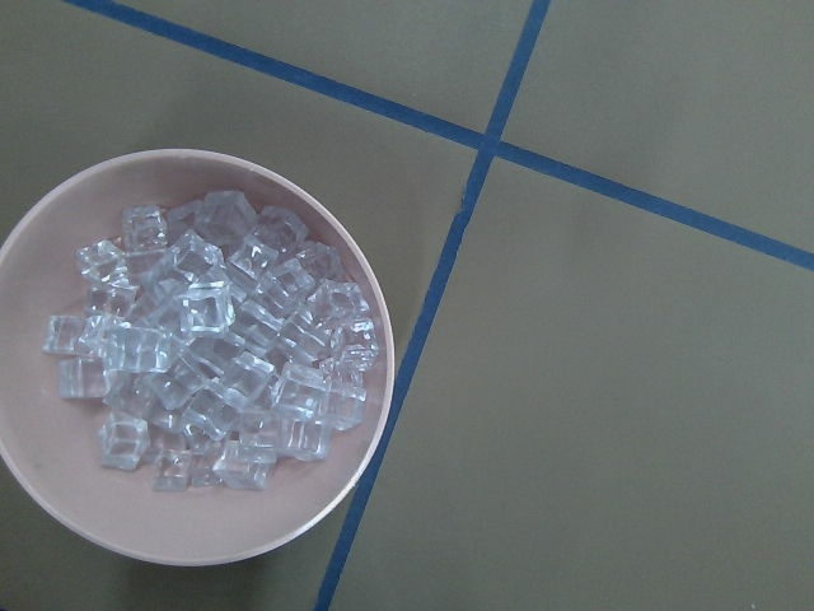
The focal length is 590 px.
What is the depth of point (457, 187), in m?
0.37
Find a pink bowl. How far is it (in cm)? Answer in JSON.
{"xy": [201, 525], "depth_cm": 31.9}
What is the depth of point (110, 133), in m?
0.37
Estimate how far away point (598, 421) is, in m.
0.38
